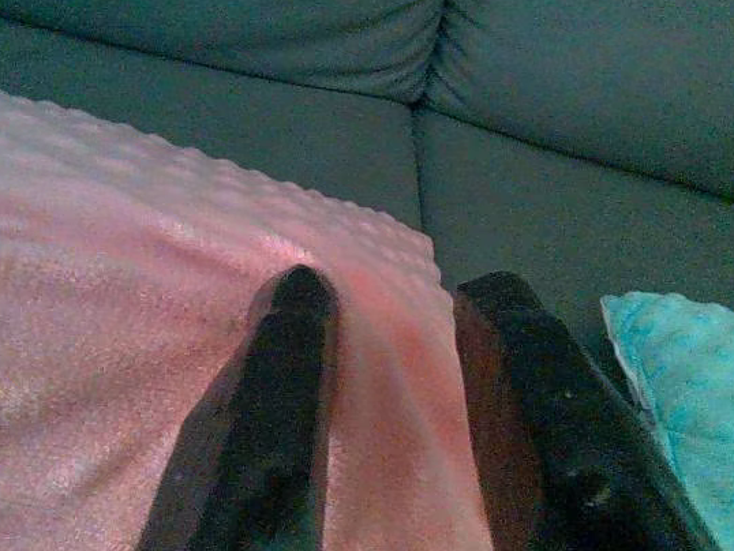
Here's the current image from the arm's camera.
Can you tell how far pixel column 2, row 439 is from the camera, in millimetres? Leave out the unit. 83
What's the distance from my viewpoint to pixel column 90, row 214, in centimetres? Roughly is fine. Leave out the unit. 11
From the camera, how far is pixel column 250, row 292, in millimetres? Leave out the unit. 110
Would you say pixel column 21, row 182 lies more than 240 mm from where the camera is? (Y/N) N
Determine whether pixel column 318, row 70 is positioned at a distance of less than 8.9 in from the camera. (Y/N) N
